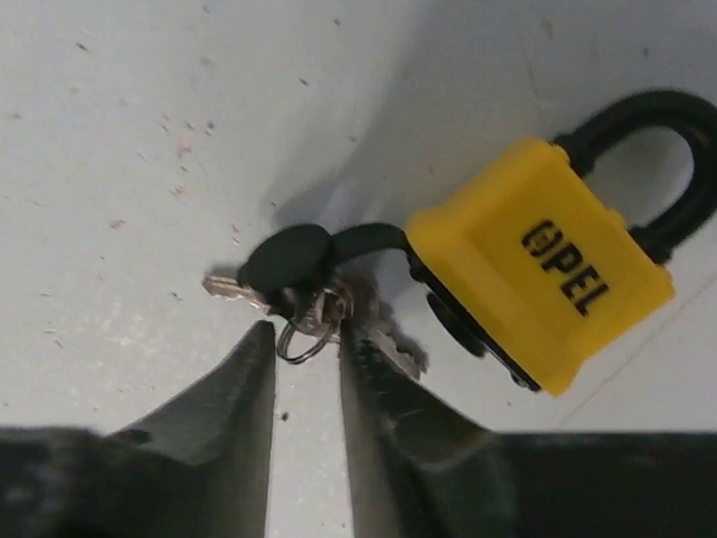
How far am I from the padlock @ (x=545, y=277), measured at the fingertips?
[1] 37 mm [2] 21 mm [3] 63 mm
[3] 63 mm
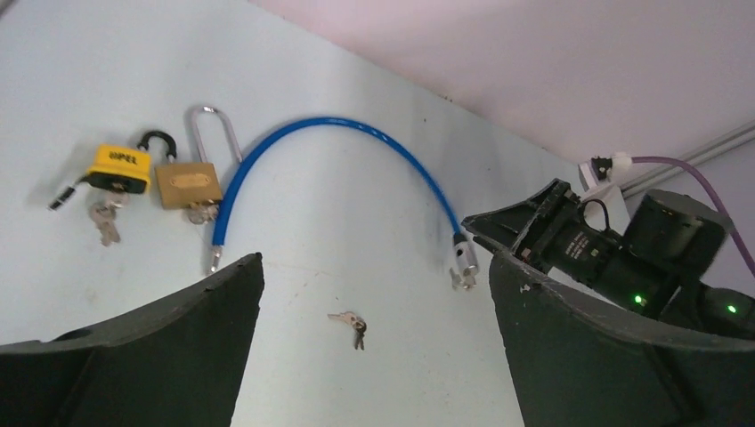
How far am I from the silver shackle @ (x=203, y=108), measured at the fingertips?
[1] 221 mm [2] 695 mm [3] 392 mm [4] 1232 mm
[3] 392 mm
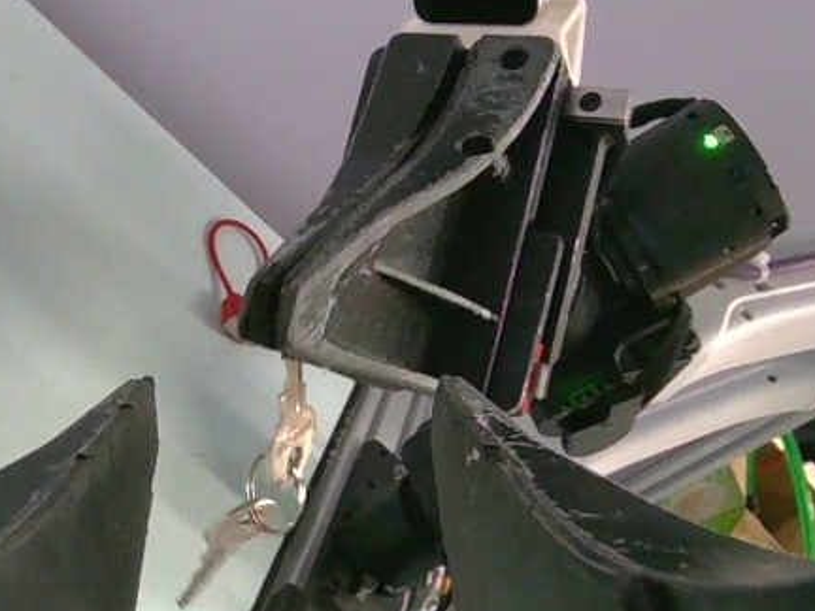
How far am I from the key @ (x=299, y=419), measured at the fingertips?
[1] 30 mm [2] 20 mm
[1] 30 mm
